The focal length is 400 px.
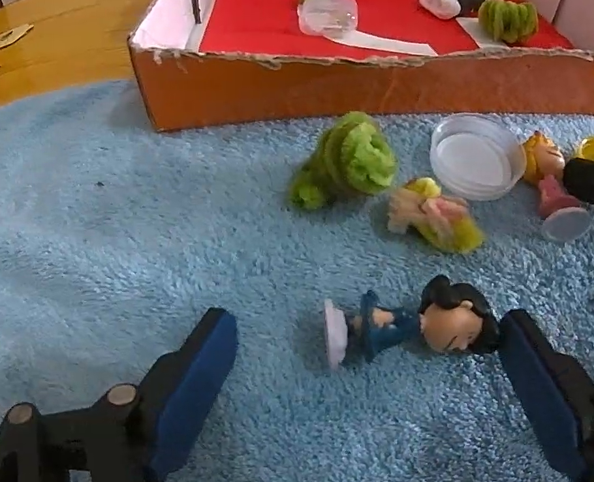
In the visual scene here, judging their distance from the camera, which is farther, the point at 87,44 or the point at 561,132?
the point at 87,44

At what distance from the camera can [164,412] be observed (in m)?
0.07

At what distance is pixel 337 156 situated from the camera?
12.6 centimetres

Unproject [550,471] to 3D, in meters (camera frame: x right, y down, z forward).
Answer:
(0.073, 0.074, 0.090)

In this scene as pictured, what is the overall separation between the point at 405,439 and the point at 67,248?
0.14 m

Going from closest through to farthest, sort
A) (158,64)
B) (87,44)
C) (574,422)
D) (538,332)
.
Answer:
(574,422) → (538,332) → (158,64) → (87,44)

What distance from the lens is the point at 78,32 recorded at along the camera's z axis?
0.26 metres

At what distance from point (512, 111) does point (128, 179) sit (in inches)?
7.28

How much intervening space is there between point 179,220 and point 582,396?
138mm

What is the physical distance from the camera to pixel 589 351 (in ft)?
0.35

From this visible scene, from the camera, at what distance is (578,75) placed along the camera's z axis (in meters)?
0.14

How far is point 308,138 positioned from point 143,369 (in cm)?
11.1

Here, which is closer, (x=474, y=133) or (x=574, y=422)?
(x=574, y=422)

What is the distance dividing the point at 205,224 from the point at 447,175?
9.6 centimetres

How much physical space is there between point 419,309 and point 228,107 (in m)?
0.11

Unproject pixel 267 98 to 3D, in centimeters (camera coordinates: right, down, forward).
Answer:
(-1.3, -5.7, 15.7)

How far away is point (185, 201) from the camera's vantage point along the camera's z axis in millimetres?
152

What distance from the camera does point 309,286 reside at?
0.13 meters

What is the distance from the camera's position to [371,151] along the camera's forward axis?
12.4 centimetres

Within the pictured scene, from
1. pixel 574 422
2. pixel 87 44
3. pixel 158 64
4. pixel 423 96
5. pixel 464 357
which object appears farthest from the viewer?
pixel 87 44

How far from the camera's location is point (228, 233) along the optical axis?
0.469 feet

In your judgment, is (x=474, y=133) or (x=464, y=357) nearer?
(x=464, y=357)

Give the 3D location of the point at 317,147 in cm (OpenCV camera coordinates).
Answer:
(0.7, -3.3, 13.8)
